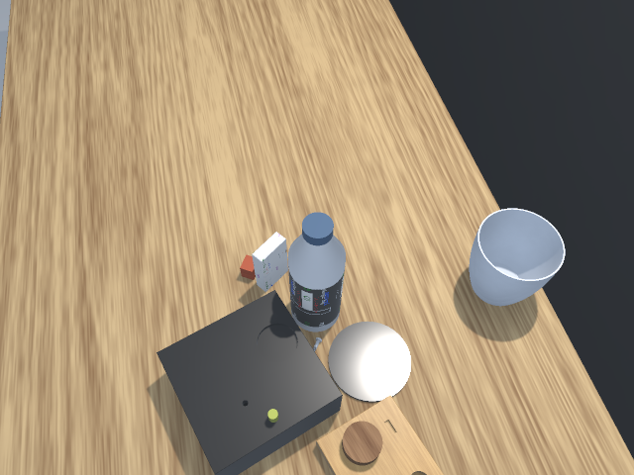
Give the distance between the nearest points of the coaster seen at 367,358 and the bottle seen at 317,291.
1.3 cm

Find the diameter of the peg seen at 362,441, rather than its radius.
4.1 cm

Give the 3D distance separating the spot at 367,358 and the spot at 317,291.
12.3 cm

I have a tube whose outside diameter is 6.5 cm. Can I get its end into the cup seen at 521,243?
Yes

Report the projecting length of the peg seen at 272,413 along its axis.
1.3 cm

